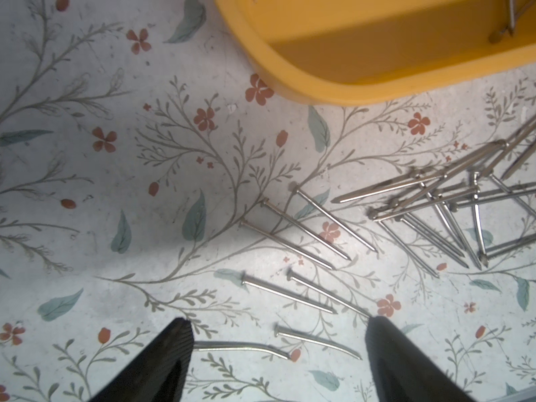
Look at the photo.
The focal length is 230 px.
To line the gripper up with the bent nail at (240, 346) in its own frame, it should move 0.026 m left and 0.072 m down.
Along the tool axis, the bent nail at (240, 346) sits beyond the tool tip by 0.038 m.
